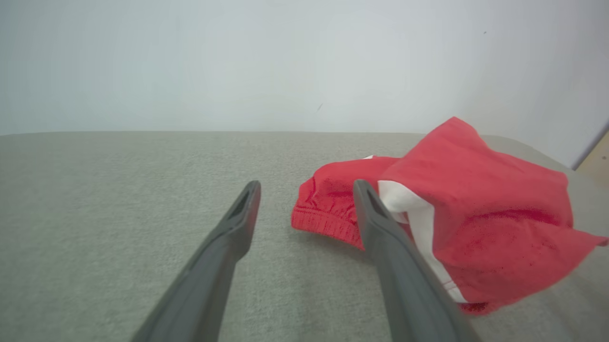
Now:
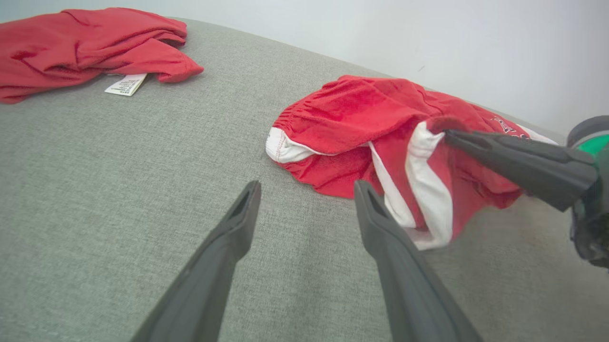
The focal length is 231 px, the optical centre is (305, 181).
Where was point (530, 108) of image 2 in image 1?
[431, 117]
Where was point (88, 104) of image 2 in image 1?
out of view
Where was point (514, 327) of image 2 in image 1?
out of view
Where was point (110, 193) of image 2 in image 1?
out of view
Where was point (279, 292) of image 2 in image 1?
out of view
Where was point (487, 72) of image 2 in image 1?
[380, 97]
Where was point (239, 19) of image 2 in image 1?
[84, 109]
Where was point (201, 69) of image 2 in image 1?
out of view
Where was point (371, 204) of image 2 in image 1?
on the gripper
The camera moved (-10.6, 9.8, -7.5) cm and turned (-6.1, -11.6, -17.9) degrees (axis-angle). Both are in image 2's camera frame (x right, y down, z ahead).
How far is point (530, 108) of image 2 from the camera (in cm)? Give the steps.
In image 1: (431, 117)
Lens distortion: too large to triangulate
Estimated depth ≈ 60.1 cm
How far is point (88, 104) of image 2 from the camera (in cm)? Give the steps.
In image 1: out of view, so can't triangulate
Estimated depth ≈ 19.4 cm
